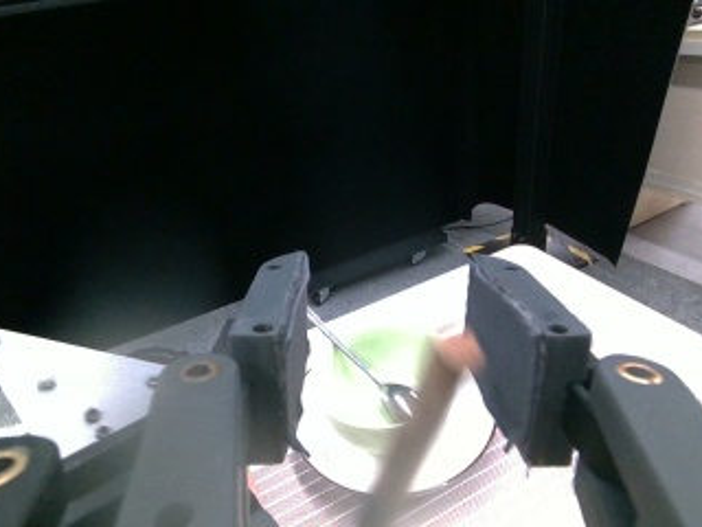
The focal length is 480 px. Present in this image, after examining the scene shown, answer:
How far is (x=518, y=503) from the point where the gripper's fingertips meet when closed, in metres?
0.326

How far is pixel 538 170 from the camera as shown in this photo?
1582mm

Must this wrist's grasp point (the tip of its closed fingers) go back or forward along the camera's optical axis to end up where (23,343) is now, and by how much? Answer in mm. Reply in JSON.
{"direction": "forward", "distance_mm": 50}

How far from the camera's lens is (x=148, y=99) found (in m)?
1.167

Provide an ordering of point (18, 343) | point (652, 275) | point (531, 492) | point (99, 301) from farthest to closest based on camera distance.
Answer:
point (652, 275)
point (99, 301)
point (531, 492)
point (18, 343)

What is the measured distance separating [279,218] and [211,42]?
1.725ft

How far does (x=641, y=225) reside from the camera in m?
1.902

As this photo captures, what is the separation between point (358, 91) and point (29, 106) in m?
0.846

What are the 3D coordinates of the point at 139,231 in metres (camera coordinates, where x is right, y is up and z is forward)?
(-0.580, 0.087, 1.295)

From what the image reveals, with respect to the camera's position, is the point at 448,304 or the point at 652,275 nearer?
the point at 448,304

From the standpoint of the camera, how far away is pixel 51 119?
1091mm

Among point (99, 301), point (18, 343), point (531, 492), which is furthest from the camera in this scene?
point (99, 301)

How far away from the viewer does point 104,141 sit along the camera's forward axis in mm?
1160

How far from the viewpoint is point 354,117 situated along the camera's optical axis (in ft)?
4.757

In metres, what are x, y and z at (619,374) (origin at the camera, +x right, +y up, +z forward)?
(0.038, -0.016, 0.068)

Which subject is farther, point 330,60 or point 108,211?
point 330,60

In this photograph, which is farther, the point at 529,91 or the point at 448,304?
the point at 529,91

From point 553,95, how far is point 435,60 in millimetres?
377

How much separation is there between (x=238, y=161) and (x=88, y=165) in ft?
1.233

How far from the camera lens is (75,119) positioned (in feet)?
3.653

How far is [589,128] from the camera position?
137.9 cm

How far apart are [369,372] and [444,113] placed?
4.376ft

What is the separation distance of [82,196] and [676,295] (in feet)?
5.822

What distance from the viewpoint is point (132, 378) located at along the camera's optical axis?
163mm

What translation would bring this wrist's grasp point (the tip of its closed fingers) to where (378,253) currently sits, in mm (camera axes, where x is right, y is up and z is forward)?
(90, 42, 1605)

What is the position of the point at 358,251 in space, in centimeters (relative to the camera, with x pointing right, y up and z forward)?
(2.6, 4.2, 168.1)

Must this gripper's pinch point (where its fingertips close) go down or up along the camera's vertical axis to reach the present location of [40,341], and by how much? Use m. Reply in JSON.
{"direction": "down", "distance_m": 0.021}
